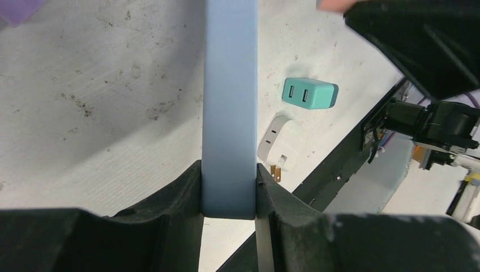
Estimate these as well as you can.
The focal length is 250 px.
Is the 1 cm opening of the gripper too small for the teal plug at [311, 93]? (Y/N)
Y
Which 3D move takes the teal plug at [311, 93] to the white plug at [284, 141], stated as camera left/right, up/down and forward/back distances? A rough figure will do.
2 cm left, 5 cm down and 3 cm forward
